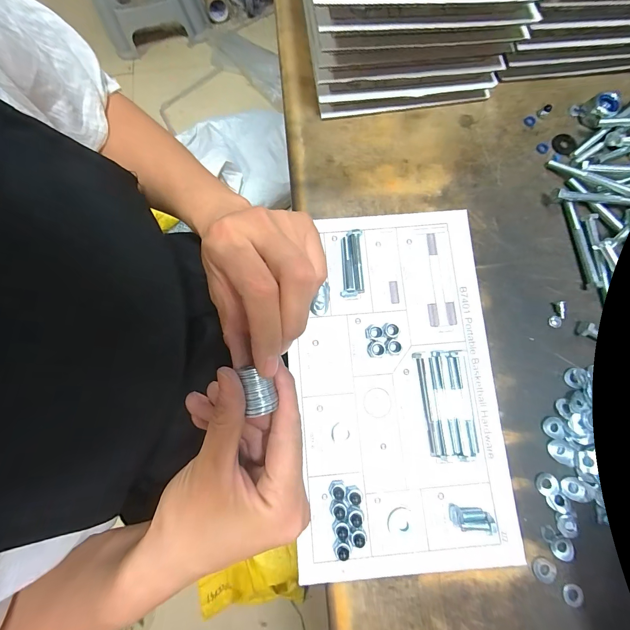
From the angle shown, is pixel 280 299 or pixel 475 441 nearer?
pixel 280 299

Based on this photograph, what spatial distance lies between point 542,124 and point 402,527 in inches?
20.50

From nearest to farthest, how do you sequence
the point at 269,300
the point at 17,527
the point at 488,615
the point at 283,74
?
the point at 269,300, the point at 17,527, the point at 488,615, the point at 283,74

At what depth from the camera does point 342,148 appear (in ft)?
1.282

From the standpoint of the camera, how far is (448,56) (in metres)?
0.343

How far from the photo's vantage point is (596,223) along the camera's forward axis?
0.359m

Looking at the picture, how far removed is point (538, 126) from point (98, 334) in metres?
0.549

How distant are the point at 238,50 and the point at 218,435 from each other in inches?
63.01

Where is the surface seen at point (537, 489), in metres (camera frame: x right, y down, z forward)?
(0.233, 0.184, 0.317)

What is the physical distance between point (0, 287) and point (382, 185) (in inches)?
14.56

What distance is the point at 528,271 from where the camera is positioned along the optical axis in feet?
1.190

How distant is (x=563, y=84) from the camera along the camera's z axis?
41.8 cm

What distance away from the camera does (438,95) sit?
387mm

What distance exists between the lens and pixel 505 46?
334mm

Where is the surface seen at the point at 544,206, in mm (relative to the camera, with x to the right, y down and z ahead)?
(288, -136, 381)

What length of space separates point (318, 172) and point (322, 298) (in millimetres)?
168

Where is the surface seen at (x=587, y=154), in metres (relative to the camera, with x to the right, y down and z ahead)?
(0.349, -0.207, 0.388)

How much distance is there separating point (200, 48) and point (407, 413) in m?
1.648

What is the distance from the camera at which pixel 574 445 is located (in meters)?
0.318

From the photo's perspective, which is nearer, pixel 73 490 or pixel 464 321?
pixel 73 490

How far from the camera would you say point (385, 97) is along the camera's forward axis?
0.386 metres

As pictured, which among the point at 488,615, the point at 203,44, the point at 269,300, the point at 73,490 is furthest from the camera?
the point at 203,44

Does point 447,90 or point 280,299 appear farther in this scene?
point 447,90
